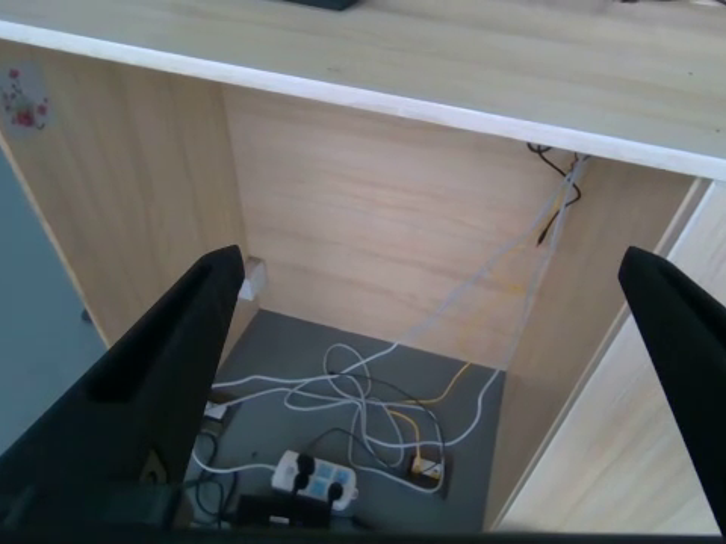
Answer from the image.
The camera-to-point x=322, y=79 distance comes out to 44.2 cm.
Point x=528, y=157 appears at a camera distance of 92.2 cm.
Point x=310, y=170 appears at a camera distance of 109.3 cm.
